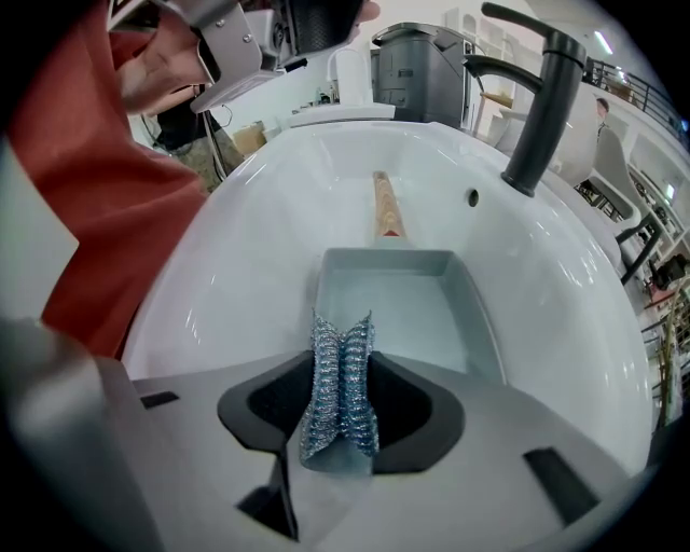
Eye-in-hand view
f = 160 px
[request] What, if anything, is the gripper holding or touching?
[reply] The gripper is holding a sparkly, ridged blue-silver item that looks like a scrubber.
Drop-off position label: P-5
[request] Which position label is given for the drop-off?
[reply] The drop-off position label is P-5.
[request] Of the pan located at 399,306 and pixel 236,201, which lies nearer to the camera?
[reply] pixel 236,201
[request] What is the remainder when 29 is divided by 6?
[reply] 5
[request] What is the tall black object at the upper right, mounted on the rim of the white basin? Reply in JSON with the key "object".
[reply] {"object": "faucet"}
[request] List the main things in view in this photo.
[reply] sink, faucet, pan, sparkly blue item, gripper, person's arm, chairs
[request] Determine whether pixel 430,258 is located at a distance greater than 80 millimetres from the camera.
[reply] yep
